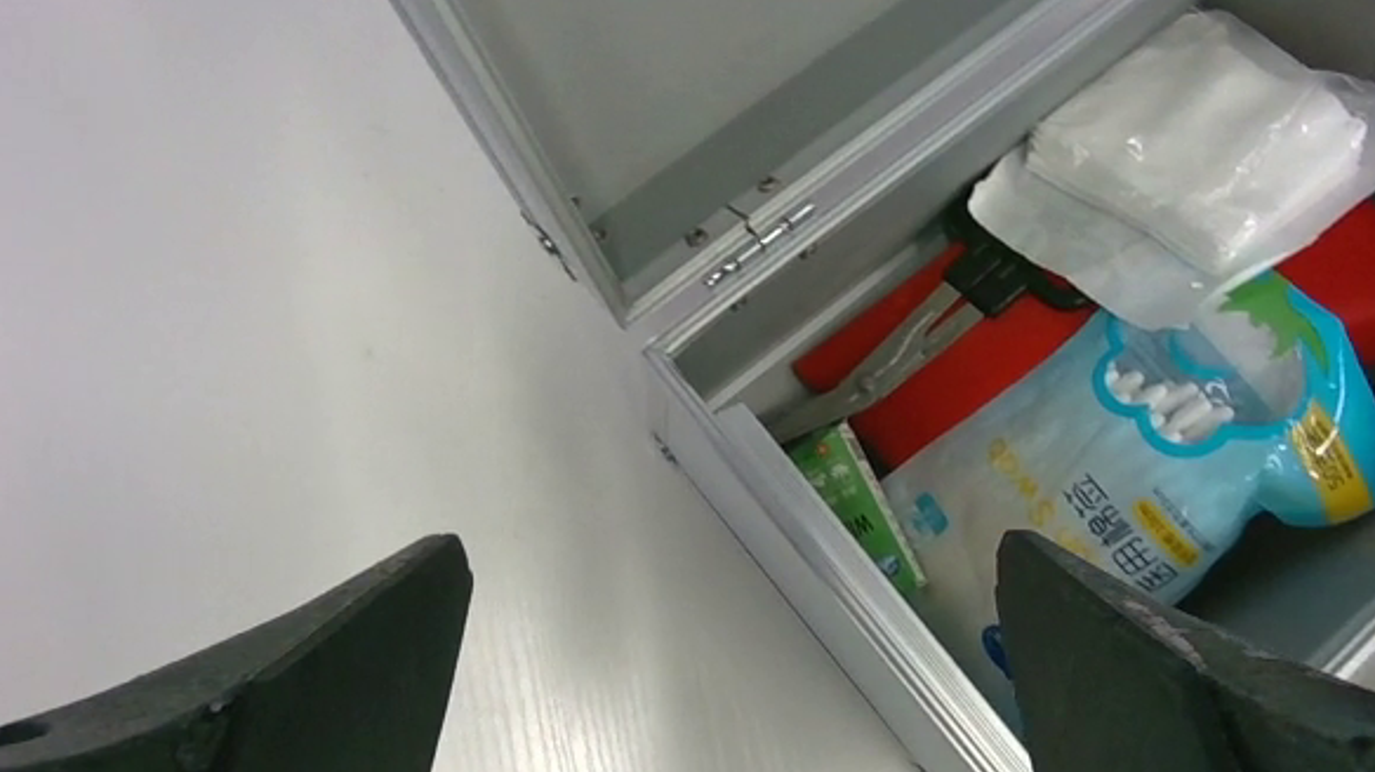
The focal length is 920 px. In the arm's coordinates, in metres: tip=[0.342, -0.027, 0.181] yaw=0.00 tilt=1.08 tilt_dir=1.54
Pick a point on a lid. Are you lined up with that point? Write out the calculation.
Lid: at (662, 45)
Where the gripper would land, going straight down: (705, 586)
Gap right in the image ~ -0.013 m
Gap up in the image ~ 0.118 m
Image right, in the arm's axes = (cos(yaw), sin(yaw)) = (cos(0.00), sin(0.00)) = (1.000, 0.000)
Image up, in the arm's axes = (-sin(yaw), cos(yaw)) = (0.000, 1.000)
Move = gap right * image right + gap up * image up = -0.013 * (1.000, 0.000) + 0.118 * (0.000, 1.000) = (-0.013, 0.118) m
Target = tip + move = (0.342, -0.027) + (-0.013, 0.118) = (0.329, 0.091) m
Distance to move = sqrt((-0.013)**2 + 0.118**2) = 0.119 m
Lined up (within 0.02 m)? 0.119 >= 0.02, so no
